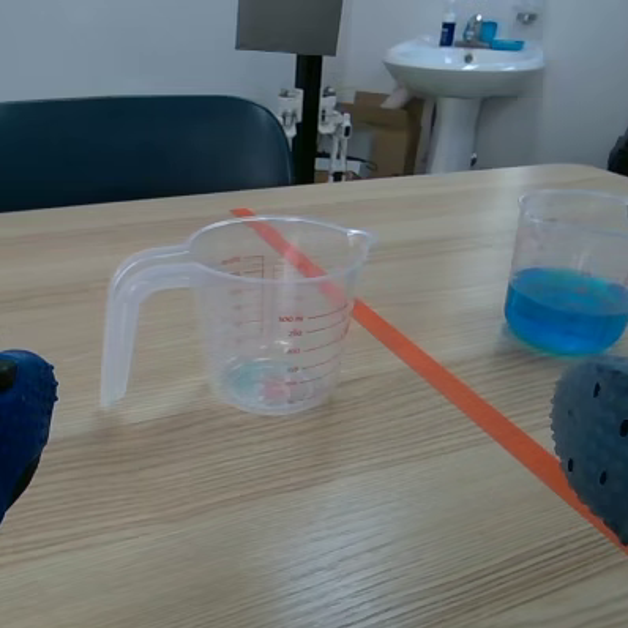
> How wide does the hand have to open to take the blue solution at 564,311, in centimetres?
~5.2 centimetres
